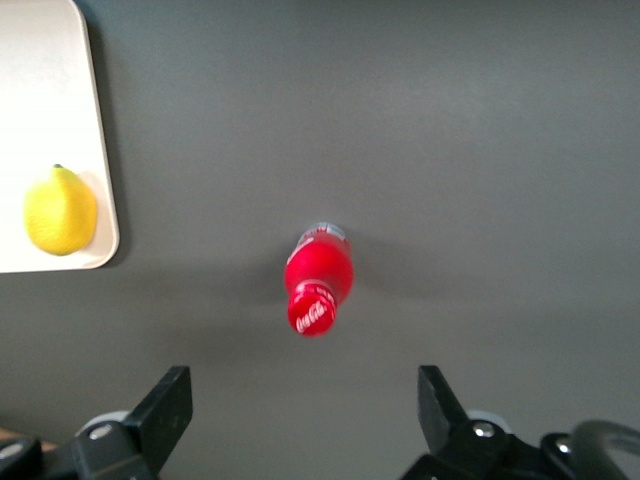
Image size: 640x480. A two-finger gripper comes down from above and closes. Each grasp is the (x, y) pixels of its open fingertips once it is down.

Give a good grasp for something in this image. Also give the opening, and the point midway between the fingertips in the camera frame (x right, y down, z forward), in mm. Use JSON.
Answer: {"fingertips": [[273, 277], [358, 293]], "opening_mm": 53, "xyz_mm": [-5, 28, 237]}

